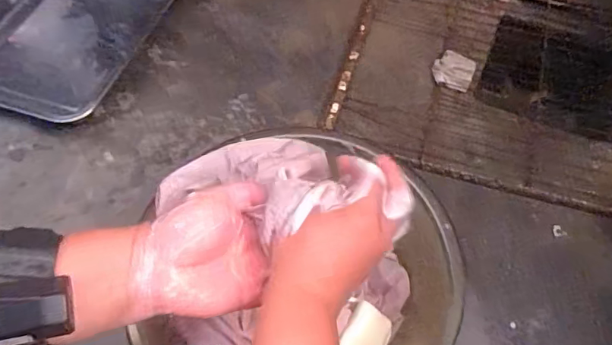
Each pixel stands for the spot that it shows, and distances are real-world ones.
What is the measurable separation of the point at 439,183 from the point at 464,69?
221 millimetres

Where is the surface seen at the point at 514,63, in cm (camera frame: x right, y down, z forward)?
(35.4, -18.5, 82.1)

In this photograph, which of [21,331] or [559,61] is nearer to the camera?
[21,331]

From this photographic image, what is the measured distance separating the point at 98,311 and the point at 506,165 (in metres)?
0.59

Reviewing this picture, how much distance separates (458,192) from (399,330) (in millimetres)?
219

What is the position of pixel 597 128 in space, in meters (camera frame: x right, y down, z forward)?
(0.454, -0.069, 0.743)

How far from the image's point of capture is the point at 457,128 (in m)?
0.75

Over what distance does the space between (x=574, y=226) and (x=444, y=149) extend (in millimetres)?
209

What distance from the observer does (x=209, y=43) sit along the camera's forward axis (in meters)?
0.84

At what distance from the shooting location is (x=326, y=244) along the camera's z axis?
13.69 inches

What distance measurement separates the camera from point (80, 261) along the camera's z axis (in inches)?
13.08

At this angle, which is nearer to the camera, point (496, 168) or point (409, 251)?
point (409, 251)

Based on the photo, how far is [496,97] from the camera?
78.6cm

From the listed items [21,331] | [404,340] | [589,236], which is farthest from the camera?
[589,236]

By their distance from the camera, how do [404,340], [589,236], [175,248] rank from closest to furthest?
1. [175,248]
2. [404,340]
3. [589,236]

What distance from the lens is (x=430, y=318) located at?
0.56m

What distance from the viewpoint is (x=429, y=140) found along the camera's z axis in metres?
0.74

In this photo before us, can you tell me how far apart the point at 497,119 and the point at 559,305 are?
29.7 centimetres

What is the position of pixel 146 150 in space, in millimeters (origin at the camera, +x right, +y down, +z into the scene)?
(-231, -32, 739)

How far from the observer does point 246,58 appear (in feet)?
2.71

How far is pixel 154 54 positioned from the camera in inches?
32.70

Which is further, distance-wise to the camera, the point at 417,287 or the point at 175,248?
the point at 417,287

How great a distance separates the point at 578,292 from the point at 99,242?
58.6cm
